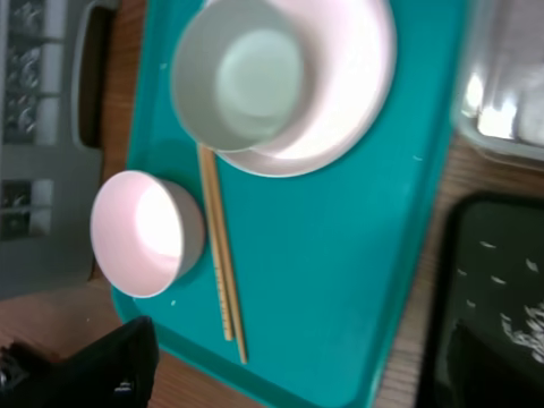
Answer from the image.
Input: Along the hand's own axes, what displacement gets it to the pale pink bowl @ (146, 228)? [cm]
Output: 16.6 cm left, 11.7 cm down and 27.2 cm forward
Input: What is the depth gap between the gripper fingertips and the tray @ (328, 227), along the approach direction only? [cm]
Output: 20.7 cm
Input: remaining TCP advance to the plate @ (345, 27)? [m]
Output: 0.246 m
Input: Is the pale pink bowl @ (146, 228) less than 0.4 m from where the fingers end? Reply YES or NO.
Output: YES
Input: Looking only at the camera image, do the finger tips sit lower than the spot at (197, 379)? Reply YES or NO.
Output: NO
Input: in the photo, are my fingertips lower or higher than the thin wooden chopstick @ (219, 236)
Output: lower
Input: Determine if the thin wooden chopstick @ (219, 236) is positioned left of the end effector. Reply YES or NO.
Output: YES
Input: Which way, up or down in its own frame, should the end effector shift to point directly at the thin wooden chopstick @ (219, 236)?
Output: down
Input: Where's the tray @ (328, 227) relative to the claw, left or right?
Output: right
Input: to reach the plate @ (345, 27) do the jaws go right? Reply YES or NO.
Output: YES
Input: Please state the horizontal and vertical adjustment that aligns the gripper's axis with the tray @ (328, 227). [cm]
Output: 2.2 cm right and 7.9 cm down
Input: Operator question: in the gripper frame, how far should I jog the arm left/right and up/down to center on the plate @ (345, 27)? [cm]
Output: 3.3 cm right and 7.7 cm up
